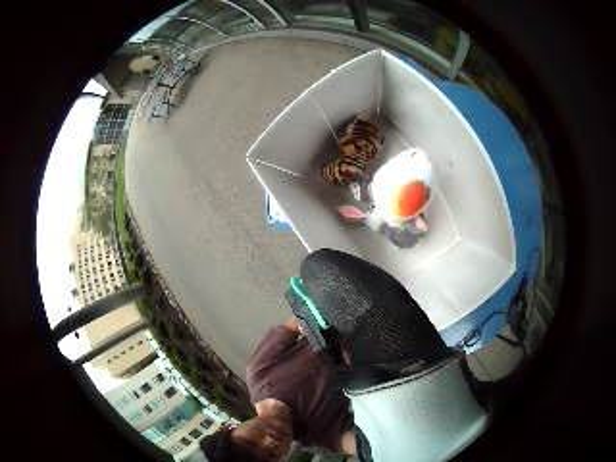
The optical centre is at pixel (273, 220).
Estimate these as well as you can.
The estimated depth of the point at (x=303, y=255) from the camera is 1171 millimetres.
